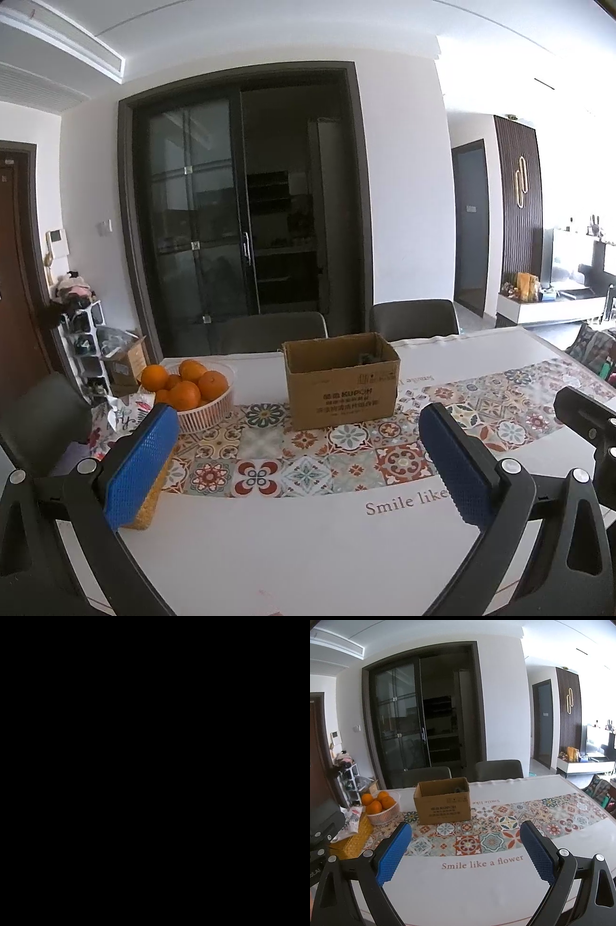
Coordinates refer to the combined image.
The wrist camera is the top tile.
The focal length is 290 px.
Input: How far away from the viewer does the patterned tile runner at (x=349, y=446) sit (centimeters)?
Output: Looks like 53.9 centimeters.
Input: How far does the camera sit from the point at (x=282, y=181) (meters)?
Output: Close to 1.975 meters.
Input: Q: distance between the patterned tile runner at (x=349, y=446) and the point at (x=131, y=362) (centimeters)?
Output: Straight line: 168.2 centimeters.
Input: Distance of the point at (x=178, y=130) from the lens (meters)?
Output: I'd estimate 1.507 meters.
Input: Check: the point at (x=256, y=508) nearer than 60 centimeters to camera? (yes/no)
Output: yes
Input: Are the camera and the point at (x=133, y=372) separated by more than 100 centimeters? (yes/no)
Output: yes
